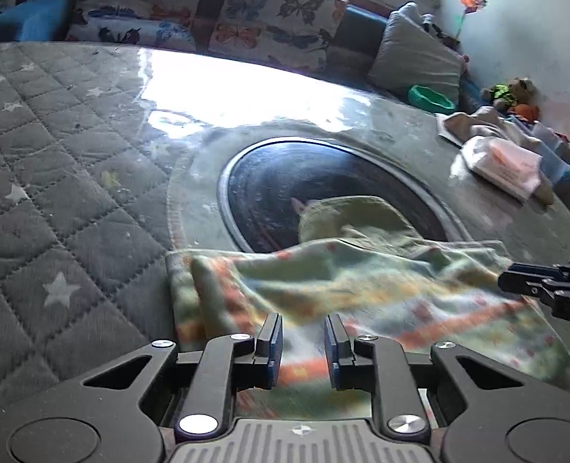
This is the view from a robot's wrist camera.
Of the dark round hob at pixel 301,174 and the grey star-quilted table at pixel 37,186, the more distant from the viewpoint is the dark round hob.
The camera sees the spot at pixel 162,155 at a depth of 30.4 cm.
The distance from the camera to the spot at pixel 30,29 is 91.5 cm.
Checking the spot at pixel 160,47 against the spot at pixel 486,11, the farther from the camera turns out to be the spot at pixel 486,11.
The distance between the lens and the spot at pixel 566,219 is 56.3 cm.
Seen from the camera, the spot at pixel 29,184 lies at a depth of 22.9 cm.
